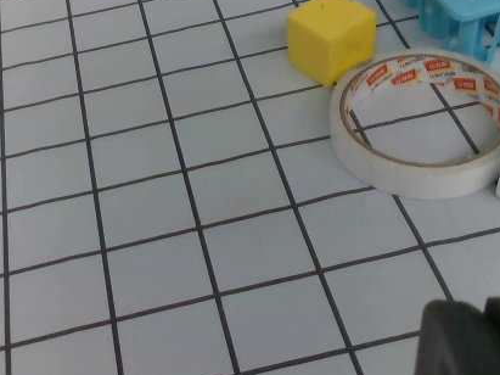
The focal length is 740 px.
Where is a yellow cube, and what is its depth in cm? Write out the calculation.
Position in the image: (330, 31)
Edge pixels: (292, 64), (367, 7)
Span in pixels = sqrt((367 - 292)^2 + (64 - 7)^2) = 94 px
Actual span: about 5.5 cm
Distance from the camera = focal length * actual span / span in pixels = 740 * 5.5 / 94 = 43.3 cm
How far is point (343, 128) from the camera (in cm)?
39.3
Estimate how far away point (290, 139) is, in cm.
41.9
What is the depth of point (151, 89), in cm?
46.6
